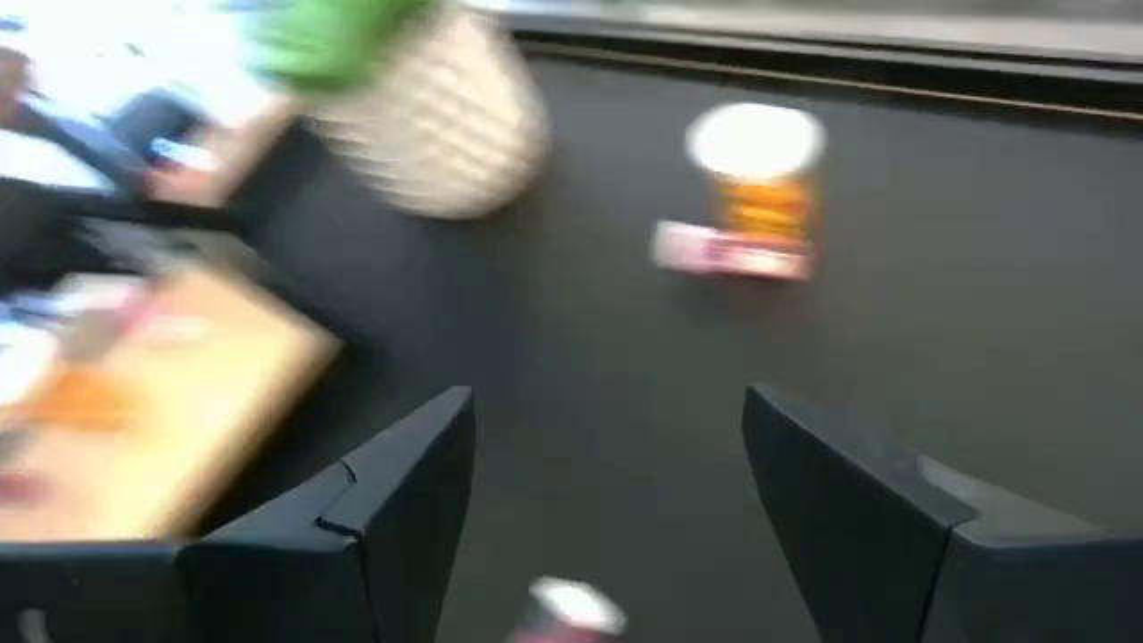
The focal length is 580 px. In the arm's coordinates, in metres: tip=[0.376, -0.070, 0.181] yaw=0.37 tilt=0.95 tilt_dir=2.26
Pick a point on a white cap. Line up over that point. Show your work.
White cap: at (756, 141)
Spot straight below the gripper: (759, 554)
Offset right in the picture ≈ 0.034 m
Offset up in the picture ≈ 0.183 m
Picture right, in the arm's axes = (cos(yaw), sin(yaw)) = (cos(0.37), sin(0.37)) = (0.932, 0.362)
Picture up, in the arm's axes = (-sin(yaw), cos(yaw)) = (-0.362, 0.932)
Move = offset right * picture right + offset up * picture up = 0.034 * (0.932, 0.362) + 0.183 * (-0.362, 0.932) = (-0.035, 0.183) m
Goal = tip + move = (0.376, -0.070) + (-0.035, 0.183) = (0.341, 0.113) m
Length of the move = sqrt((-0.035)^2 + 0.183^2) = 0.186 m
Lined up before the move (within 0.02 m)? 0.186 >= 0.02, so no
